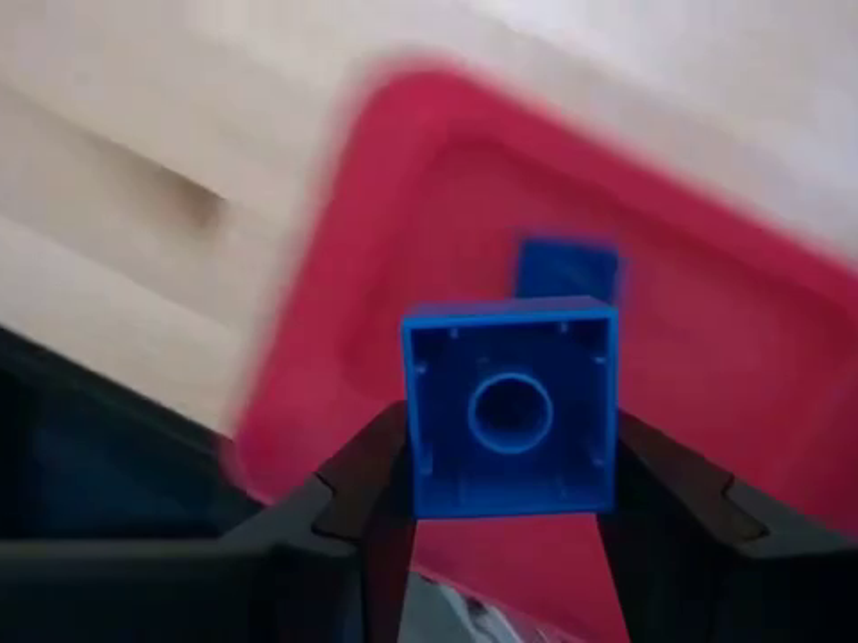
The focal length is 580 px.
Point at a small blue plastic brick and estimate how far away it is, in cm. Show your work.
Pixel: (508, 359)
Opposite edges: (407, 411), (614, 402)
Size in the image = √((614 − 407)² + (411 − 402)²) = 207 px
Physical size ≈ 3.1 cm
Distance from the camera = focal length × physical size ÷ size in the image = 580 × 3.1 ÷ 207 = 8.7 cm
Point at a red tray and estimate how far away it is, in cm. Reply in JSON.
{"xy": [837, 392], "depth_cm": 20.0}
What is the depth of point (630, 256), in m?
0.196
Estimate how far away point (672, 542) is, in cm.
7.1
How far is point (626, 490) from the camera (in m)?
0.085
